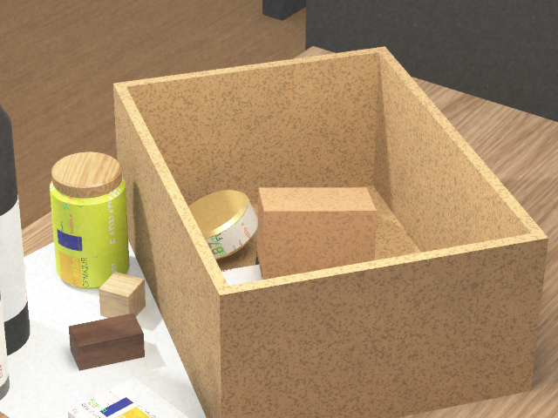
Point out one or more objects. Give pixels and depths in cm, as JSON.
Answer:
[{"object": "block", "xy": [122, 295], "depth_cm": 155.4}]

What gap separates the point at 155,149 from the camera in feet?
4.997

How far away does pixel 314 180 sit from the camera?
5.794 feet

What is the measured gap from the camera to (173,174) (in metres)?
1.705

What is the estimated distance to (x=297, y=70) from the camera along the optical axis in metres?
1.686

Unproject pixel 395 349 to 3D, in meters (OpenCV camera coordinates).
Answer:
(0.103, 0.125, 1.406)

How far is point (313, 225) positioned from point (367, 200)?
0.205 ft

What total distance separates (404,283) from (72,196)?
373mm

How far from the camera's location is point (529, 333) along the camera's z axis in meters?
1.447

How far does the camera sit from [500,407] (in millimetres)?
1463

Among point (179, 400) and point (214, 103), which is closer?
point (179, 400)

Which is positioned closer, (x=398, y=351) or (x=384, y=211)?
(x=398, y=351)

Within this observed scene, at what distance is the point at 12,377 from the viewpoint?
4.905ft

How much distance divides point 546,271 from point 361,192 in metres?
0.245

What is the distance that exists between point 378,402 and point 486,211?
210 mm

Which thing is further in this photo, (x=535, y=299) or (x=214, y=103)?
(x=214, y=103)

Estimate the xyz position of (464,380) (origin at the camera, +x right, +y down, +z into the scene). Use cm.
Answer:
(16.9, 15.7, 145.2)

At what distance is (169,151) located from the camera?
1689 millimetres
